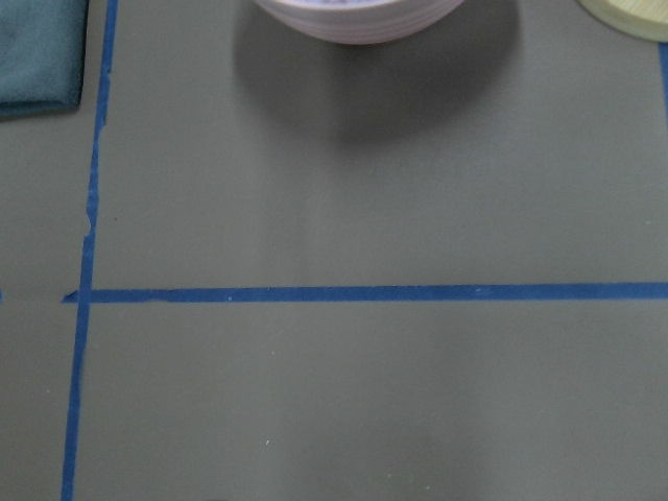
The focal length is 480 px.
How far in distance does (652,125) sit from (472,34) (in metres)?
0.13

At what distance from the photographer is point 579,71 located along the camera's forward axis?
315 millimetres

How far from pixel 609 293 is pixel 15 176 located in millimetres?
436

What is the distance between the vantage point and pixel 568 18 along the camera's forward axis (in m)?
0.32

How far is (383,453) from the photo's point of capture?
29.9cm

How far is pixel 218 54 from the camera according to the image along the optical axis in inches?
14.36

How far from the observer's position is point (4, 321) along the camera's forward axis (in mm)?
361

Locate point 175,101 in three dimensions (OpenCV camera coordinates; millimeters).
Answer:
(-120, -111, 365)

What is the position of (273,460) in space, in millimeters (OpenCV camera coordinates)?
(-39, 136, 310)

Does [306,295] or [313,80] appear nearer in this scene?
[306,295]

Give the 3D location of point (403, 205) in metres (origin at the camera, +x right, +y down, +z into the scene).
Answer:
(0.045, -0.029, 0.321)

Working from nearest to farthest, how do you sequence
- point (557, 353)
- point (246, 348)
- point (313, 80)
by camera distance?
1. point (557, 353)
2. point (246, 348)
3. point (313, 80)

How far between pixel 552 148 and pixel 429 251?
102mm

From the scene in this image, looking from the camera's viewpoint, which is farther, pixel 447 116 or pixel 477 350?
pixel 447 116

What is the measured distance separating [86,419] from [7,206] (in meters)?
0.18

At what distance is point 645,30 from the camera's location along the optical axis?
0.30m

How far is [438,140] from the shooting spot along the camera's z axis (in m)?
0.32

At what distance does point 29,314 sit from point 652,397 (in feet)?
1.38

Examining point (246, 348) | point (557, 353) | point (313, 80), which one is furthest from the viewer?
point (313, 80)

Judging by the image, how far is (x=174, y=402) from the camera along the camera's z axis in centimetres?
32.8

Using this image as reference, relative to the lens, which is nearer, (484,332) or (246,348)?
(484,332)

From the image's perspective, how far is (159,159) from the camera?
35.9cm

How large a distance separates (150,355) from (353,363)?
0.14 meters
